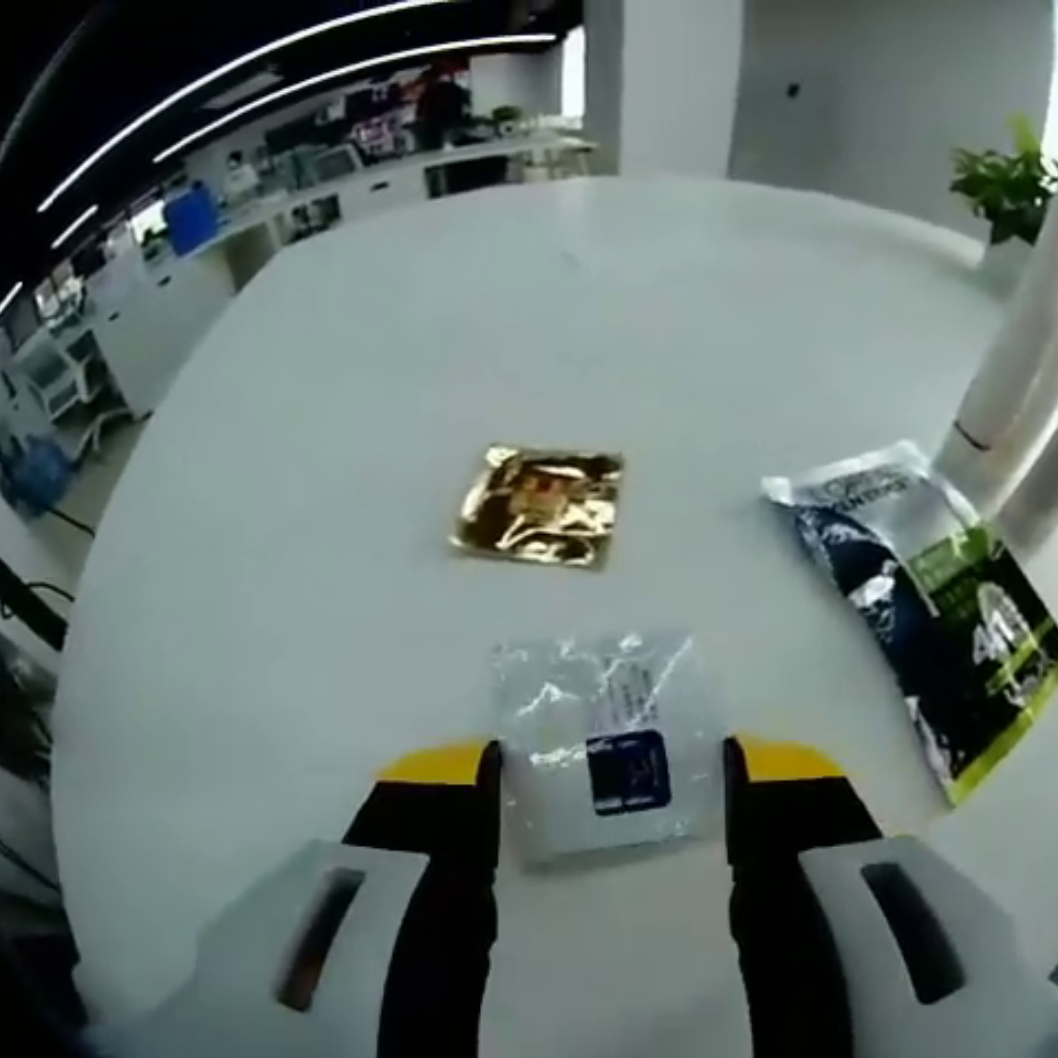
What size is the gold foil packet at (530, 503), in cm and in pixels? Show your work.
Actual span ≈ 6.5 cm
Edge pixels: (466, 496), (614, 513)
Apparent span = √((614 − 466)² + (513 − 496)²) = 149 px
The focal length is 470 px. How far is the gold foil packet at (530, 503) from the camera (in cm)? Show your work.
Distance = focal length × actual span / apparent span = 470 × 6.5 / 149 = 20.5 cm
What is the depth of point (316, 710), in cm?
13.9
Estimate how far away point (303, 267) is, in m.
0.478
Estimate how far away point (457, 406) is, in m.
0.239
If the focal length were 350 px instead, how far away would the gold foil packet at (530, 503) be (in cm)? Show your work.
Distance = focal length × actual span / apparent span = 350 × 6.5 / 149 = 15.3 cm
